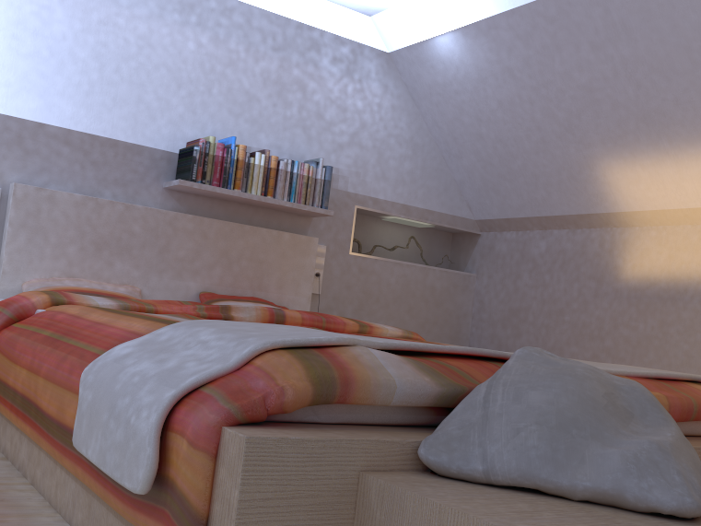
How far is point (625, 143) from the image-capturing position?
4.15 m

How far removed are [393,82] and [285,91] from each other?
0.77 meters

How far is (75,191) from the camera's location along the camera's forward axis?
13.3 ft

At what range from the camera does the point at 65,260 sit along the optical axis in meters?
3.92

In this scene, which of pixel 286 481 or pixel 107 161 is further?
pixel 107 161

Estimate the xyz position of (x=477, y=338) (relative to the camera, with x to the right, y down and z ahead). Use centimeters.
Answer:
(84, 50, 537)

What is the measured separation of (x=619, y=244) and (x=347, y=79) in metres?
1.84

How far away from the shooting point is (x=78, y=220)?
155 inches

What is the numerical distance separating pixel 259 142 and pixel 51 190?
1.19 meters

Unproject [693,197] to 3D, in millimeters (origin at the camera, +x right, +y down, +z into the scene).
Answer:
(1703, -325, 4046)

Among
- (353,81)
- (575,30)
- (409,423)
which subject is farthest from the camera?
(353,81)

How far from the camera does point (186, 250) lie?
4.25m

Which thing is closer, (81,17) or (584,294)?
(81,17)

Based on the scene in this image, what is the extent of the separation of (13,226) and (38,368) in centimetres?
183

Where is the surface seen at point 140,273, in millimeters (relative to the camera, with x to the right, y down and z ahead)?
(-1053, 52, 4113)

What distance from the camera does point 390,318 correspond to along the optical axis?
16.7ft

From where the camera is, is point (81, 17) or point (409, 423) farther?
point (81, 17)

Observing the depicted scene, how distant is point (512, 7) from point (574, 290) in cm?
164

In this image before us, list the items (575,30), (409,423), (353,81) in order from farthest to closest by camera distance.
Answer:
(353,81), (575,30), (409,423)

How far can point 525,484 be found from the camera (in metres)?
1.29

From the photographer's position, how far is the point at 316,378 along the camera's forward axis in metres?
1.38

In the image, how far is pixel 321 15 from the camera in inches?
189

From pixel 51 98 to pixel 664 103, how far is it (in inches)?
115
